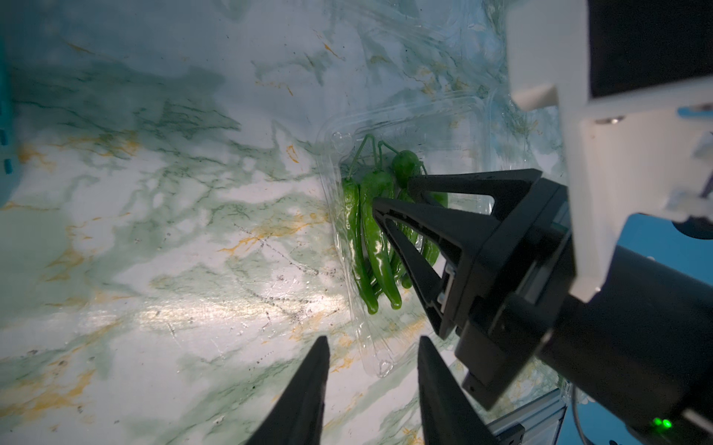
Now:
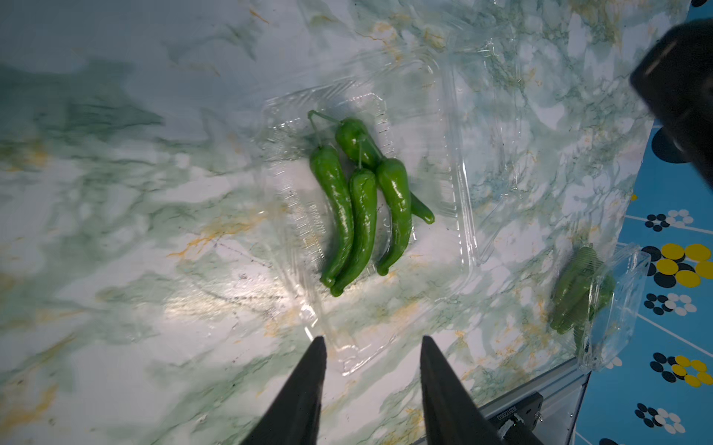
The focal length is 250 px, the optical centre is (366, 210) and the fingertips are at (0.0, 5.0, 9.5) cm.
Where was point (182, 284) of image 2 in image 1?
[226, 280]
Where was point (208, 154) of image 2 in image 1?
[271, 161]
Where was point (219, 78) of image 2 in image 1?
[292, 96]
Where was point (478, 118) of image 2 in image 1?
[493, 157]
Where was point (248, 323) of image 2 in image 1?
[277, 324]
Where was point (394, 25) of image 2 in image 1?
[434, 71]
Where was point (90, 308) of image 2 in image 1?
[141, 294]
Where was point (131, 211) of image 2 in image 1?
[196, 205]
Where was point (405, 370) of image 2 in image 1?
[407, 387]
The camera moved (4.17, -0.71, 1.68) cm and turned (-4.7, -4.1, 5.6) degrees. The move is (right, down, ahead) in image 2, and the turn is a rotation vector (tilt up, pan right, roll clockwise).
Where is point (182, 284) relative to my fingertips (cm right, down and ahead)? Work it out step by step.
Same point in image 1: (226, 280)
Lens distortion: small
Without the rotation = (226, 280) rotated by (4.7, 4.1, -5.6) degrees = (257, 268)
Disparity in x = 257 - 182 = 75 px
Pixels from centre = 257 - 366 = -109 px
Depth = (focal length × move right - pixels from centre × move ahead) / disparity = (250 × 4.17 - (-109) × 1.68) / 75 = (1042.5 - (-183.12)) / 75 = 1225.62 / 75 = 16.3 cm
Right of the camera ≈ -12.1 cm
Down from the camera ≈ 4.6 cm
Offset = (right, down, depth) - fingertips = (-12.1, 4.6, 16.3) - (0.0, 5.0, 9.5) = (-12.1, -0.4, 6.8) cm
Would the fingertips close on that exact spot? no
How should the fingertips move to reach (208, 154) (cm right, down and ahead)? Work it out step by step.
Same point in image 1: (271, 161)
Lens distortion: small
Without the rotation = (271, 161) rotated by (4.7, 4.1, -5.6) degrees = (284, 150)
Disparity in x = 284 - 208 = 76 px
Pixels from centre = 284 - 366 = -82 px
Depth = (focal length × move right - pixels from centre × move ahead) / disparity = (250 × 4.17 - (-82) × 1.68) / 76 = (1042.5 - (-137.76)) / 76 = 1180.26 / 76 = 15.5 cm
Right of the camera ≈ -9.9 cm
Down from the camera ≈ -3.3 cm
Offset = (right, down, depth) - fingertips = (-9.9, -3.3, 15.5) - (0.0, 5.0, 9.5) = (-9.9, -8.3, 6.0) cm
Would the fingertips close on that exact spot? no
